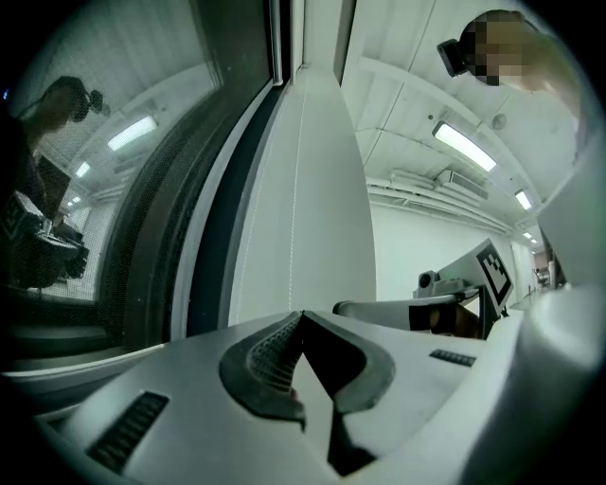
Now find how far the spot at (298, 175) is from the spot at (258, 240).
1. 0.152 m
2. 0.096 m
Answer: 1.
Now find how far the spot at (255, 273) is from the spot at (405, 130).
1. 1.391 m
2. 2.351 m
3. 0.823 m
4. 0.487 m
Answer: 2.
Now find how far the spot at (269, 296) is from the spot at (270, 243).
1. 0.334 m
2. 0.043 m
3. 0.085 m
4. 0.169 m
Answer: 3.
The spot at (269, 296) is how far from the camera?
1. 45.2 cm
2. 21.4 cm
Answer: 2.
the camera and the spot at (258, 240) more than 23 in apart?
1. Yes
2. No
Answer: 2.
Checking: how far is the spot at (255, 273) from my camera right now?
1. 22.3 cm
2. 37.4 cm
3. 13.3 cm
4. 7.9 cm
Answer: 1.
